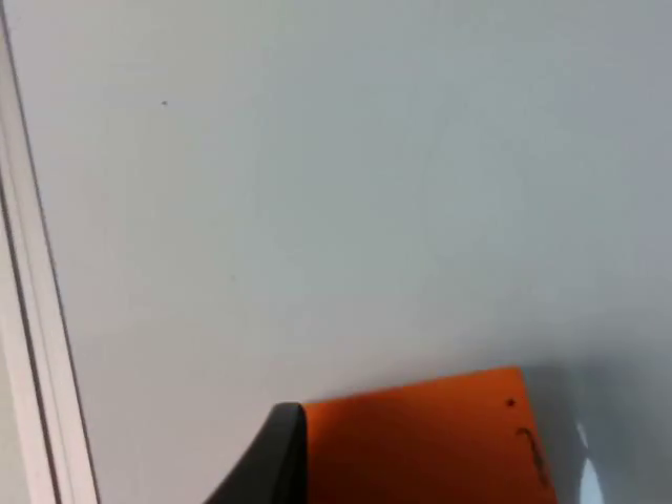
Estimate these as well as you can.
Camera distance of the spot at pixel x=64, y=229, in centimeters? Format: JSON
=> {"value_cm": 19.9}
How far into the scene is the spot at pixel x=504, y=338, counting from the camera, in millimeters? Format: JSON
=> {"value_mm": 199}
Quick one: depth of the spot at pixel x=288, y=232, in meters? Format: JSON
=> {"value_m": 0.203}
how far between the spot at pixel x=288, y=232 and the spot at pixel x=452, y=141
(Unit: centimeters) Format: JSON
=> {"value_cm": 6.3}
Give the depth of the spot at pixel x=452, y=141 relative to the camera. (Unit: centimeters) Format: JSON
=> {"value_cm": 21.4}
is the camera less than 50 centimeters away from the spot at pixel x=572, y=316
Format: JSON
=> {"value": true}
